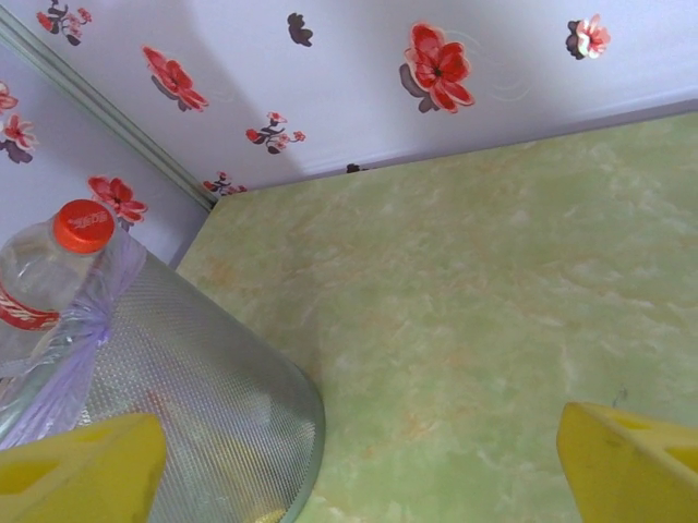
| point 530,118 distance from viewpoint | 50.8 centimetres |
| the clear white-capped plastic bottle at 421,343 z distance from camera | not in view |
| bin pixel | 187,361 |
